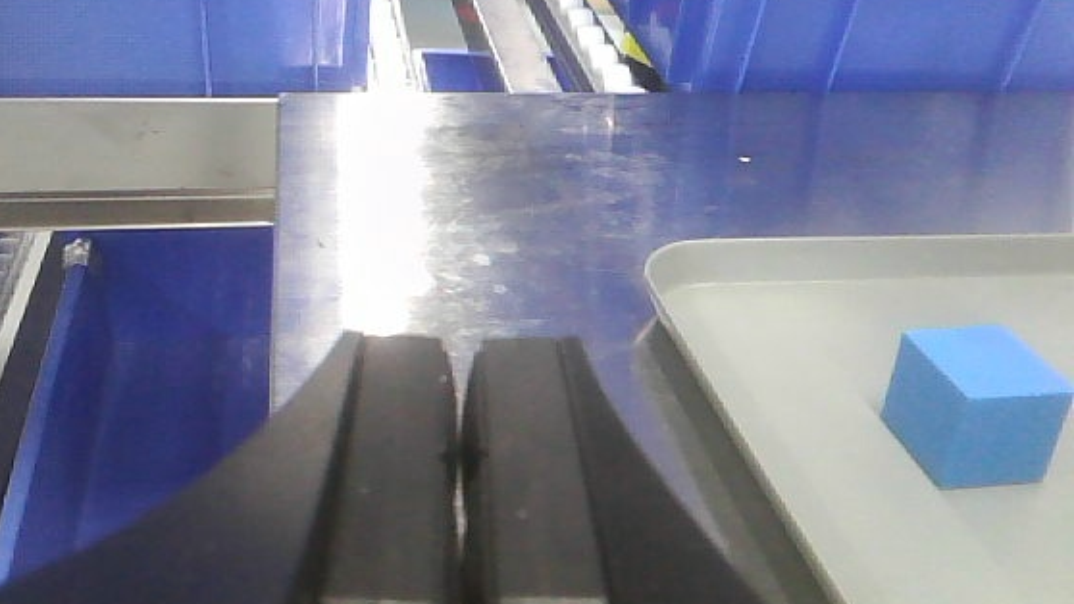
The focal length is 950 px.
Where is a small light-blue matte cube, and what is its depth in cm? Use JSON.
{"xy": [978, 408], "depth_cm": 28.1}
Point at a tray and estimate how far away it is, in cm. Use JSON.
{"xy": [947, 583], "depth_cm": 26.7}
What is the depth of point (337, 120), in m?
0.544
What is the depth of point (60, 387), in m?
0.951
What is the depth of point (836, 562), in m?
0.273
